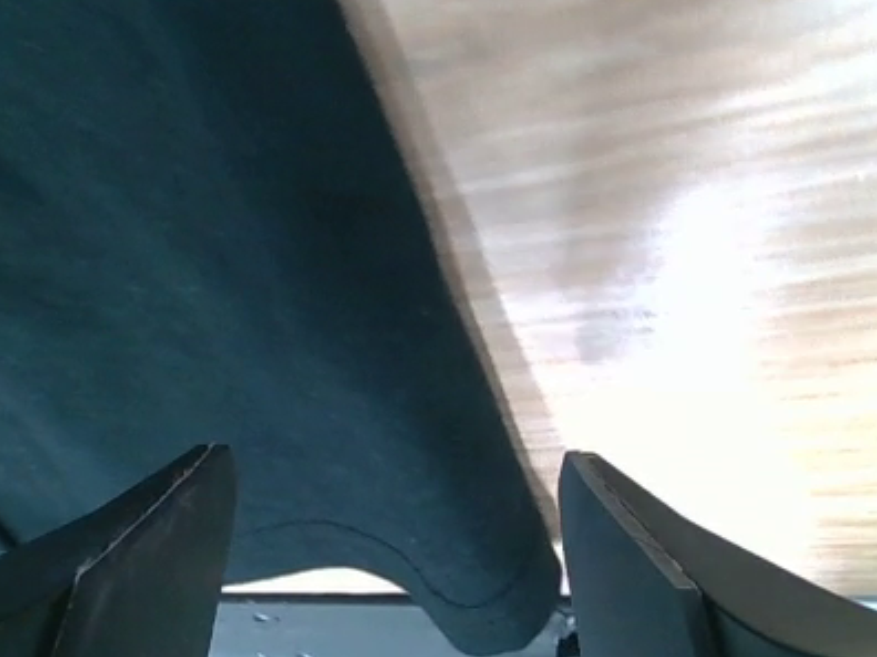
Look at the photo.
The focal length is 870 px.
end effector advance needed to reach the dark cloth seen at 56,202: 3.5 centimeters
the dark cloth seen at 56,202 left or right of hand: left
